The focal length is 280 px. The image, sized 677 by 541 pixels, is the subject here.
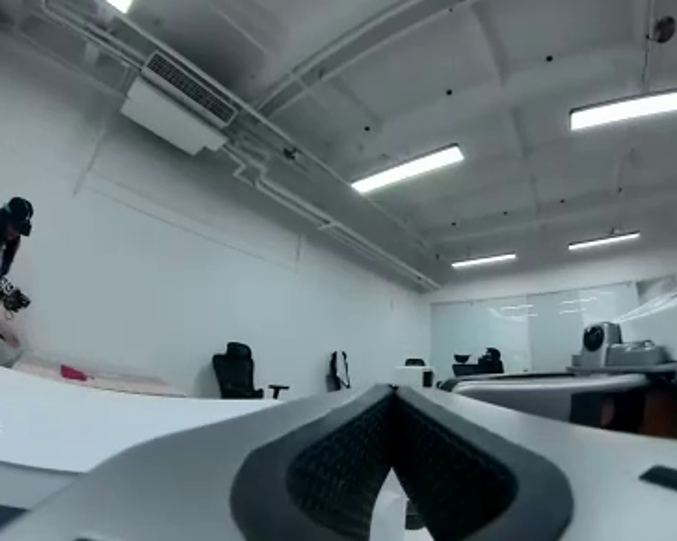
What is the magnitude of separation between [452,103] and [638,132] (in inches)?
98.73

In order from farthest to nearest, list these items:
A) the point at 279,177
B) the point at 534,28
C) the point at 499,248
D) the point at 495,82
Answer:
the point at 499,248, the point at 279,177, the point at 495,82, the point at 534,28

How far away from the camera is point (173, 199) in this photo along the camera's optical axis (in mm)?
2690

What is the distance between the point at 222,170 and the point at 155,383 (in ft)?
7.550

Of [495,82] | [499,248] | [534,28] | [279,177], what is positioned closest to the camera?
[534,28]

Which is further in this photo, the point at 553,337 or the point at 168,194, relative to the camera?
the point at 553,337

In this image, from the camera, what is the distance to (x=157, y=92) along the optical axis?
1.910 meters

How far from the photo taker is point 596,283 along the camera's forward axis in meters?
3.935

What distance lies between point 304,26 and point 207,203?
1986 mm

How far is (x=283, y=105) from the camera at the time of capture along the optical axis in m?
2.613

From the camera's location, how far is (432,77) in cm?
225.5

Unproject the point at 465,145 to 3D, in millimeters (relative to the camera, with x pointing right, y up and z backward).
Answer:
(1550, 1568, -3060)

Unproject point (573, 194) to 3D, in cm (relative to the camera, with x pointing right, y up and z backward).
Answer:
(376.2, 122.7, -346.3)

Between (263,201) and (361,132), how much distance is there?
1.482 metres

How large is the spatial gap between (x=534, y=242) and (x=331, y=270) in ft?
13.539

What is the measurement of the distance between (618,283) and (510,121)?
3964mm

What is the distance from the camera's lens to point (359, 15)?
165.9 cm

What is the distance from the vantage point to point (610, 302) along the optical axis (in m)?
3.701

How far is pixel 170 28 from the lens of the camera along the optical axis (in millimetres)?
1830

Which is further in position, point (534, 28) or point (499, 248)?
point (499, 248)

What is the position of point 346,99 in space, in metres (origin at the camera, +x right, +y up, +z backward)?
(0.037, 1.798, -2.678)

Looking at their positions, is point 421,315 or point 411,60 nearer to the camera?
point 411,60

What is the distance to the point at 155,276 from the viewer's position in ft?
8.343
